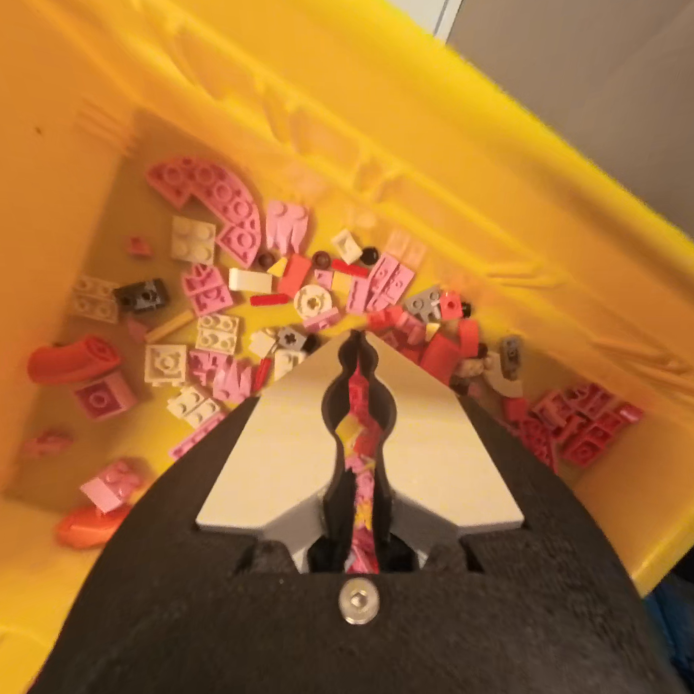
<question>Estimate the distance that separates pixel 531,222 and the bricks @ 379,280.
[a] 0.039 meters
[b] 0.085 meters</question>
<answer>b</answer>
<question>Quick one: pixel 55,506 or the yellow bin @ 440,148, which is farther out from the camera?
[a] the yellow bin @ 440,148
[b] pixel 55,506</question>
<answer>b</answer>
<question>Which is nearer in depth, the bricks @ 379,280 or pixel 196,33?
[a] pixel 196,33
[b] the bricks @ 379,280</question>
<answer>a</answer>
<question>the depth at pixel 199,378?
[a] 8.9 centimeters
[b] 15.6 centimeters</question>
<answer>b</answer>
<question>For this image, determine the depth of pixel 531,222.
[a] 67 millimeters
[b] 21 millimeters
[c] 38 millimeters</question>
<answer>a</answer>
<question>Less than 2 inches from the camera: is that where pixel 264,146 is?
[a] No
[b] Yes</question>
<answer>a</answer>
